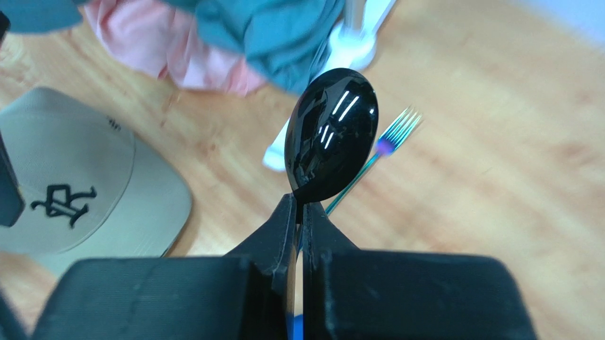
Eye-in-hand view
Q: open gripper how much for the black-bowled spoon? Round it.
A: Around 3 cm.
Q: wondering how long the black-bowled spoon is
Round it.
A: Around 6 cm.
Q: So how far away from us is the fork in this picture? Round it.
A: Around 37 cm.
Q: depth of the black-bowled spoon
Round it.
A: Around 11 cm.
